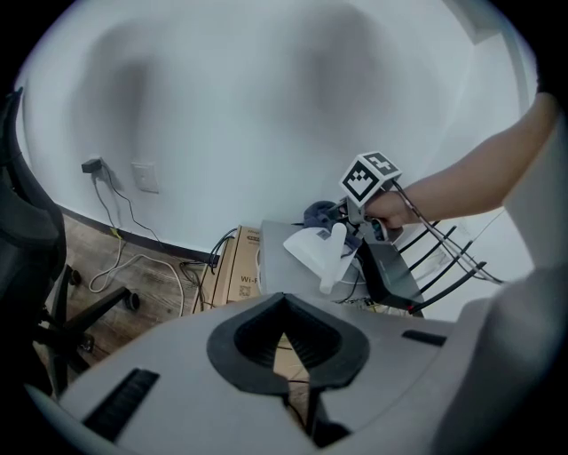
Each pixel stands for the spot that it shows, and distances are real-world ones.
<question>distance between pixel [343, 170] and pixel [336, 291]?</question>
<answer>Around 300 mm.</answer>
<question>Could you tell me how far apart pixel [225, 147] and pixel [180, 190] really are?</question>
<answer>Around 193 mm.</answer>
<question>distance from camera to pixel [180, 190]?</question>
<answer>Around 329 mm.</answer>
